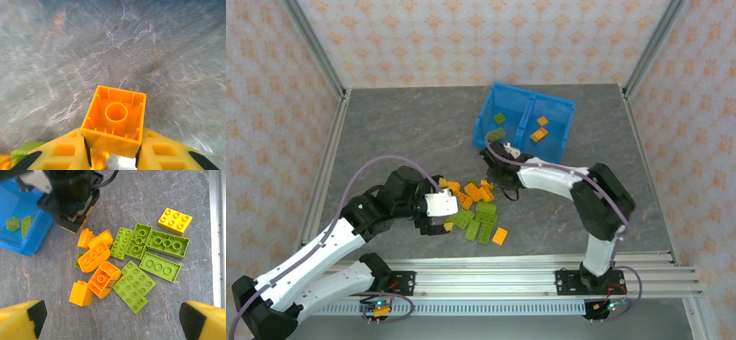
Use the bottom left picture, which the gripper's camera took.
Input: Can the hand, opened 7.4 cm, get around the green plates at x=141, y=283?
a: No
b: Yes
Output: b
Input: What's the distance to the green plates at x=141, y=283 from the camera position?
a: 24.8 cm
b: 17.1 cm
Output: a
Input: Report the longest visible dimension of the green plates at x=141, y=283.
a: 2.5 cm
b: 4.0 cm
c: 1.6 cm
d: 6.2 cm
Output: d
